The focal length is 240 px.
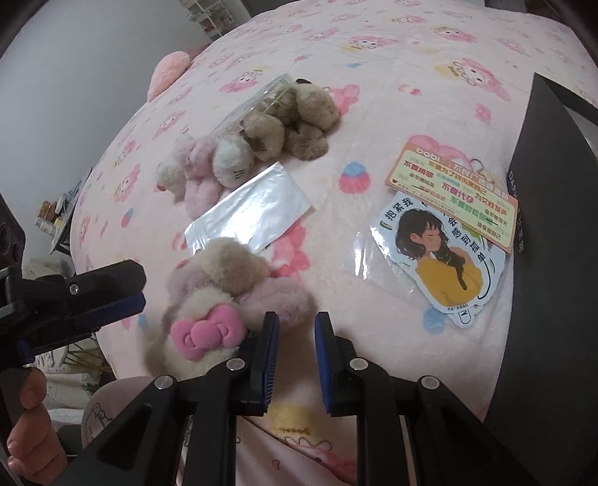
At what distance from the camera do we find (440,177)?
0.496 feet

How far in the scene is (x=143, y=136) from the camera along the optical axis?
0.43 metres

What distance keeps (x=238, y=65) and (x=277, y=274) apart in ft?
1.70

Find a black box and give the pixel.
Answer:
[550, 224]

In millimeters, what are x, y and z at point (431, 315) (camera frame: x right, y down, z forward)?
(80, 42, 122)

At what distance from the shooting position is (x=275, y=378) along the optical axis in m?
0.14

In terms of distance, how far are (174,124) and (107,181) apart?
230mm

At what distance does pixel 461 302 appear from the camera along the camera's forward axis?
0.12 meters

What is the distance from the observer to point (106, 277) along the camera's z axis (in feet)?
0.27

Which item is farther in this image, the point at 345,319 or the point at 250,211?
the point at 250,211

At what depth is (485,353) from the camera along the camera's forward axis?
0.10 m

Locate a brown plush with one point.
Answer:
[293, 116]

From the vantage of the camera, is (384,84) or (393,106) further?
(384,84)

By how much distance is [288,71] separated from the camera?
31.1 cm

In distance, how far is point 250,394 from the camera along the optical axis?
0.07 m

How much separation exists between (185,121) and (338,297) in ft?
1.34

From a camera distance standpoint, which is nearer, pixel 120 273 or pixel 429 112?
pixel 120 273

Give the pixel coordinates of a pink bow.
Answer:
(206, 333)

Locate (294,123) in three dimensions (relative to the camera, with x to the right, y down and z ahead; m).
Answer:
(-0.004, -0.121, 0.218)

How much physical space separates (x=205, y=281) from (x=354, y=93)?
24.6 cm
